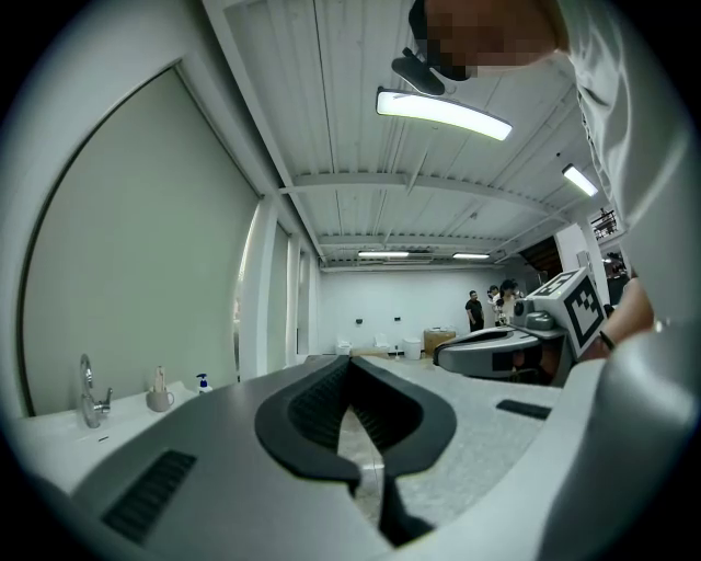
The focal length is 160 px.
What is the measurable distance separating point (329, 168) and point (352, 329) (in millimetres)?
3763

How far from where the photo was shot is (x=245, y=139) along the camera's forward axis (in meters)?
1.050

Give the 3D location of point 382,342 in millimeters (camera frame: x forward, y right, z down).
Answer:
(4219, 948, 1753)

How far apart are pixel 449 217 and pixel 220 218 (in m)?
3.585

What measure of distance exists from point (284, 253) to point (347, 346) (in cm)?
284.5

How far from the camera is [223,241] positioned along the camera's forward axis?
3.994 feet

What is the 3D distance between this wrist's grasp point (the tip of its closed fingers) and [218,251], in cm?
152.1

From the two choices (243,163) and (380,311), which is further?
(380,311)

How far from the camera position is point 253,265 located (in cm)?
160.2

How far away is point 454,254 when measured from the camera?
12.201 feet

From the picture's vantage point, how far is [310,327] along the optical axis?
11.387 ft

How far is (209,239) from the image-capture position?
1040mm

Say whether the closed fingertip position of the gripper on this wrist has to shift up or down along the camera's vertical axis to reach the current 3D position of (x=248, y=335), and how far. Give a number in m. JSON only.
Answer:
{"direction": "down", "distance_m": 0.530}

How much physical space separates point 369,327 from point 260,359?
3.293 metres

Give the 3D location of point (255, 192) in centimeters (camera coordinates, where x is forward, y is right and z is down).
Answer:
(167.7, -108.6, -101.0)

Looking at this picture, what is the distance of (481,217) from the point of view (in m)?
2.707

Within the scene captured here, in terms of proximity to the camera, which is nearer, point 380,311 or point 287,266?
point 287,266

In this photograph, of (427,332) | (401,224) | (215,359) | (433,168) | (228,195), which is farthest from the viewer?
(427,332)

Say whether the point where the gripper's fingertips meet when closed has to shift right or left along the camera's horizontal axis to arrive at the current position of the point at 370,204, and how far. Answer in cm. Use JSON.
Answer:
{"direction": "right", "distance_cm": 38.3}

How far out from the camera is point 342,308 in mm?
4461

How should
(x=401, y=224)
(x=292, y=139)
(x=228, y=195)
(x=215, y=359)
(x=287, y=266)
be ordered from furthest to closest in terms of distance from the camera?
1. (x=401, y=224)
2. (x=287, y=266)
3. (x=292, y=139)
4. (x=228, y=195)
5. (x=215, y=359)

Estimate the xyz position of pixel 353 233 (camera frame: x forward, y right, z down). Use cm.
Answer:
(366.1, 12.6, -99.2)

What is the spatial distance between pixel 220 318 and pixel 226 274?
1.248ft

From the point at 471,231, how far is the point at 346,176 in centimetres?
324.7

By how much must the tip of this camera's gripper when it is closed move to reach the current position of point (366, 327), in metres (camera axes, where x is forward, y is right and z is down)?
(4.246, 0.501, 1.297)

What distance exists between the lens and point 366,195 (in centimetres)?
242.1
